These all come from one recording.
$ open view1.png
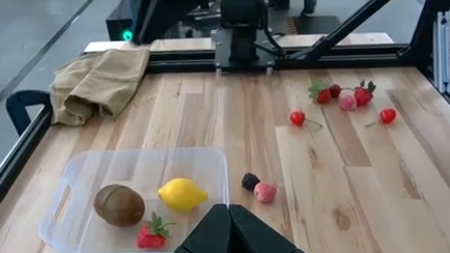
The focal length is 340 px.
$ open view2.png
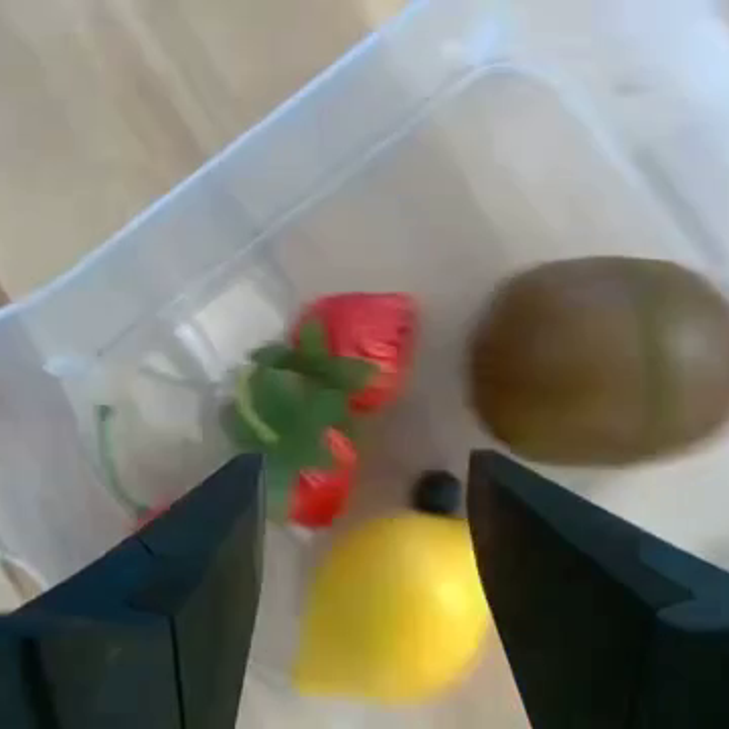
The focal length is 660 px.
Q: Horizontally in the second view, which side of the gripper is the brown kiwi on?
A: right
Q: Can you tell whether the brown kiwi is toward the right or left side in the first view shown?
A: left
